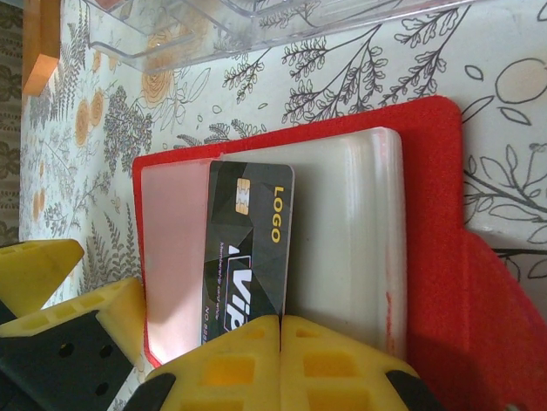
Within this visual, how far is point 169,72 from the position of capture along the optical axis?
6.93 inches

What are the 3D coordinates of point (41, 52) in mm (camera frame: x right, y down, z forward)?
(-244, -160, 355)

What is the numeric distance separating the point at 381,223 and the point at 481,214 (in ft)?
0.07

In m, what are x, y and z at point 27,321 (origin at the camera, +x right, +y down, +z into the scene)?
(-0.105, 0.050, 0.145)

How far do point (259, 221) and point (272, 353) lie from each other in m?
0.04

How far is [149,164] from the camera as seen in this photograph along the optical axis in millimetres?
184

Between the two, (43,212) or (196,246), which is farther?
(43,212)

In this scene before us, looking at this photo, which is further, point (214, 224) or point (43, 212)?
point (43, 212)

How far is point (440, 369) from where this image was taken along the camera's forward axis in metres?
0.07

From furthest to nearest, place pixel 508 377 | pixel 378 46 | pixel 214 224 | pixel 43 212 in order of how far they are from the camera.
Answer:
pixel 43 212, pixel 214 224, pixel 378 46, pixel 508 377

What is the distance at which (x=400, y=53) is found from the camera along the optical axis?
0.277 feet

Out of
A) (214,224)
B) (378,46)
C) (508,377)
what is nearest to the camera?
(508,377)

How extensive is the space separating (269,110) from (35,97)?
19.18 inches

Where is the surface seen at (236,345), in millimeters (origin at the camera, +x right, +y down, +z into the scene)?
(-8, 31, 74)

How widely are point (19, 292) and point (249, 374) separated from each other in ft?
0.75

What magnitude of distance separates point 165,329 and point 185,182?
0.235 feet

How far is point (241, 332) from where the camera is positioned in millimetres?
80

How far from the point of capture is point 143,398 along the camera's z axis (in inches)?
2.25

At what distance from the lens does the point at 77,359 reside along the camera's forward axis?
14.3 centimetres

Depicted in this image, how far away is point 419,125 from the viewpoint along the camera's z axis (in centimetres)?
7.7

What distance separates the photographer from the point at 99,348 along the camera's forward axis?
0.494 feet
